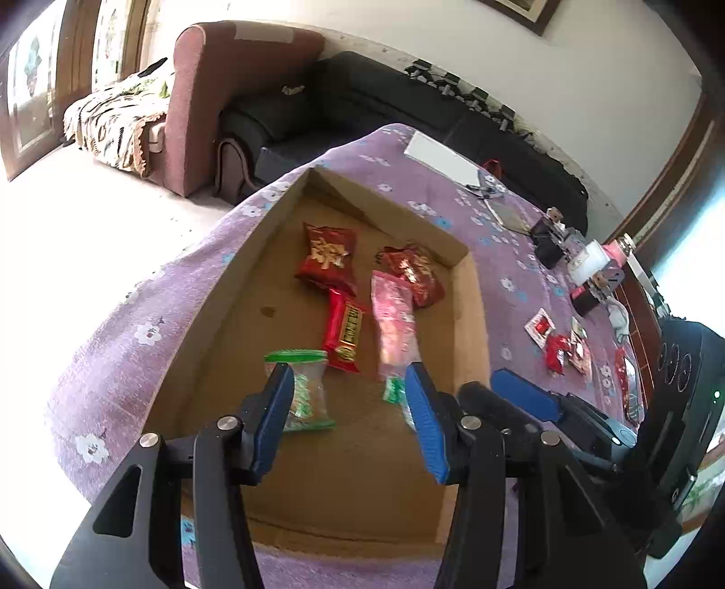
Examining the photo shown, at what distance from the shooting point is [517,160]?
3.936 ft

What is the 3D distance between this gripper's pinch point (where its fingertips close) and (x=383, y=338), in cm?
8.0

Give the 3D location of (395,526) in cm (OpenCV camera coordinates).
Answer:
(3.1, 15.3, 13.9)

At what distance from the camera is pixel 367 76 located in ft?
3.816

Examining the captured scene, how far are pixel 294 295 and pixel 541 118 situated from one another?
1835 millimetres

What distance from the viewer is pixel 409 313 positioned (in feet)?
0.724

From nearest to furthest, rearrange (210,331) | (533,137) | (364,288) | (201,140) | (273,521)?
(273,521) → (210,331) → (364,288) → (201,140) → (533,137)

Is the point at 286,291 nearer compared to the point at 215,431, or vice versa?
the point at 215,431

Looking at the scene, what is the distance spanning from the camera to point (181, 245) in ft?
3.511

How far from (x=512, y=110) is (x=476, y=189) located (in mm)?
1279

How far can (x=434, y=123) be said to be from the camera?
47.84 inches

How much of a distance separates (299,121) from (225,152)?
1.277 ft

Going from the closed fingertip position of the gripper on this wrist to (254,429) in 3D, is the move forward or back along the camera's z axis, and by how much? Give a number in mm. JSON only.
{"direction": "back", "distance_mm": 56}

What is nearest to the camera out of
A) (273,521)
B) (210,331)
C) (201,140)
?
(273,521)

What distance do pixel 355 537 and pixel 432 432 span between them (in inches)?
4.71

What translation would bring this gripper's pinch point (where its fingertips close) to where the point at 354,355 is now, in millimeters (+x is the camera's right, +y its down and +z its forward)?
(4, 7, 71)

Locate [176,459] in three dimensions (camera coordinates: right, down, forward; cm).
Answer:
(-5.3, 4.9, 6.2)

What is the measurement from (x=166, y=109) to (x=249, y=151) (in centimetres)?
63.8

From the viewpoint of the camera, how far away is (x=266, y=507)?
12.2 cm

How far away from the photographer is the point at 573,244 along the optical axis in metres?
0.493

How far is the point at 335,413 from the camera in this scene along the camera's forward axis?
6.76 inches

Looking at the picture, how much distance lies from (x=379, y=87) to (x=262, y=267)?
148.0 centimetres

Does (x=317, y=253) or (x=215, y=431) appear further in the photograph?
(x=317, y=253)

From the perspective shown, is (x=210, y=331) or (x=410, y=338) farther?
(x=410, y=338)

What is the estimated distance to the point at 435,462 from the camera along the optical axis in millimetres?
71

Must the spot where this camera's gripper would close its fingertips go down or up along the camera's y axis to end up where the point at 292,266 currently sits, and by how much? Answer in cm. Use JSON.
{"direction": "up", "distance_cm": 6.0}

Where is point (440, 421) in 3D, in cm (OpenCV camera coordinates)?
(2.9, 3.9, 8.0)
